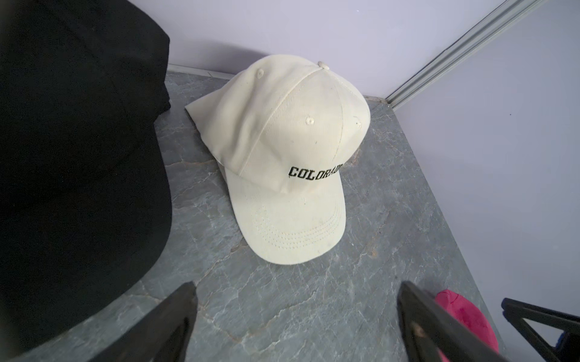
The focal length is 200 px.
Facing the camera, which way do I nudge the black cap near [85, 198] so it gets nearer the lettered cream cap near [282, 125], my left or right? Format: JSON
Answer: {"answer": "left"}
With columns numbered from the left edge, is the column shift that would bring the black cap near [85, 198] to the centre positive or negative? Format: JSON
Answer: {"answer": "positive"}
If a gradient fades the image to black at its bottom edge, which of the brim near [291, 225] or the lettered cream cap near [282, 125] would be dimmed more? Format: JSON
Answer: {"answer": "the brim"}
